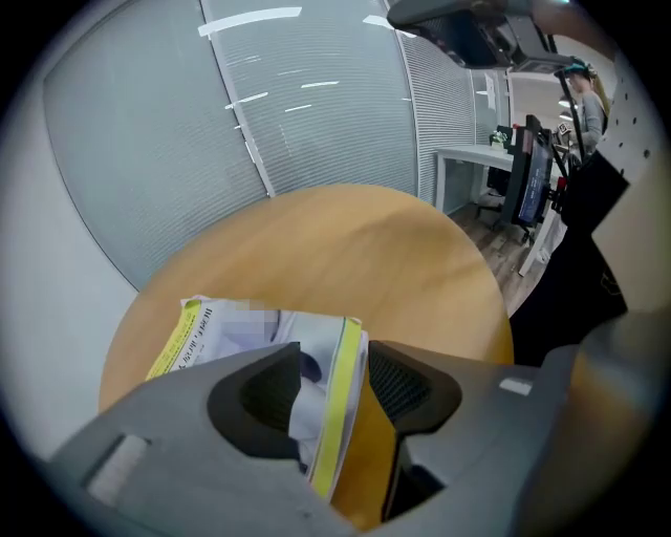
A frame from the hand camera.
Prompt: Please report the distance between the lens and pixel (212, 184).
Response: 60.3 centimeters

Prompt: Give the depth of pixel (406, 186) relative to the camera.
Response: 111.5 centimeters

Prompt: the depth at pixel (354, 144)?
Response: 79.5 centimeters

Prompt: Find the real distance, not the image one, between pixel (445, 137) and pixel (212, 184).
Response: 175.9 centimeters

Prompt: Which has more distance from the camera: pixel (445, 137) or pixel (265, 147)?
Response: pixel (445, 137)

